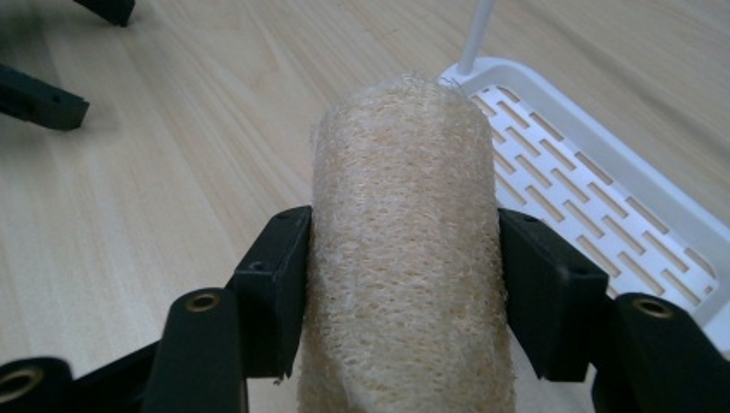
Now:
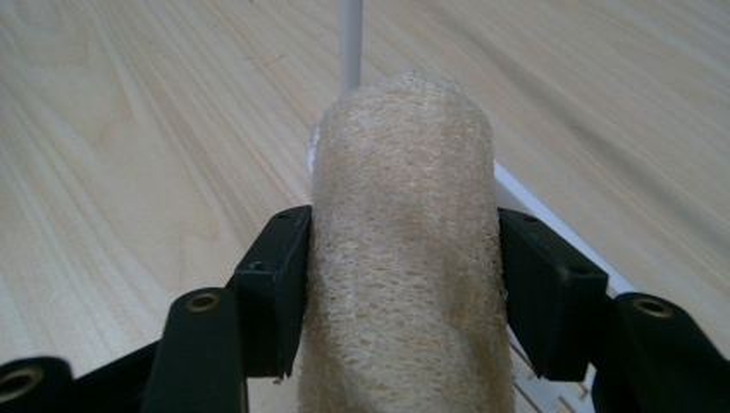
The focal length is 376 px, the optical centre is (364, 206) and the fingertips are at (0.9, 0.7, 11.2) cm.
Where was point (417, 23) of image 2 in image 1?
[506, 11]
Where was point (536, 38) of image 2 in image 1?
[608, 26]
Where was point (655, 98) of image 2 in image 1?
[717, 78]
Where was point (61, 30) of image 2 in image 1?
[217, 2]
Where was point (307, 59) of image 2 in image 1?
[416, 34]
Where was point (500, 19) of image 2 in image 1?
[576, 11]
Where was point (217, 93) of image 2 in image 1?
[345, 55]
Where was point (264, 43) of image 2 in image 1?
[379, 19]
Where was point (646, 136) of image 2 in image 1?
[710, 108]
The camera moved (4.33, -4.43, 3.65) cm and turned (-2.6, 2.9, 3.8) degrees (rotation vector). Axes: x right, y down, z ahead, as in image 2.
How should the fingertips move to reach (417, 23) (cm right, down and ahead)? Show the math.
Same point in image 1: (506, 11)
Lens distortion: small
With the camera's turn undone = (506, 11) rotated by (2.6, -2.9, -3.8) degrees = (474, -16)
Shift in x = 474 − 417 = 57 px
Pixels from centre = 474 − 364 = 110 px
Depth = (focal length × move right − pixels from centre × move ahead) / shift = (376 × 4.33 − 110 × 3.65) / 57 = (1628.08 − 401.5) / 57 = 1226.58 / 57 = 21.5 cm
Right of the camera = (x − centre x) × depth / focal length = (417 − 364) × 21.5 / 376 = 3.0 cm
Down from the camera = (y − centre y) × depth / focal length = (23 − 206) × 21.5 / 376 = -10.5 cm
From the fingertips = (right, down, depth) − fingertips = (3.0, -10.5, 21.5) − (0.9, 0.7, 11.2) = (2.1, -11.2, 10.3) cm
If I closed now, would that point be between the fingertips? no
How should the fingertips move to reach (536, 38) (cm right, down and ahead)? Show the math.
Same point in image 1: (608, 26)
Lens distortion: small
With the camera's turn undone = (608, 26) rotated by (2.6, -2.9, -3.8) degrees = (574, -5)
Shift in y = -5 − 38 = -43 px
Pixels from centre = -5 − 206 = -211 px
Depth = (focal length × move down − pixels from centre × move ahead) / shift = (376 × (-4.43) − (-211) × 3.65) / (-43) = (-1665.68 − (-770.15)) / (-43) = -895.53 / (-43) = 20.8 cm
Right of the camera ≈ 9.7 cm
Down from the camera ≈ -9.4 cm
From the fingertips = (right, down, depth) − fingertips = (9.7, -9.4, 20.8) − (0.9, 0.7, 11.2) = (8.8, -10.1, 9.6) cm
If I closed now, would that point be between the fingertips? no
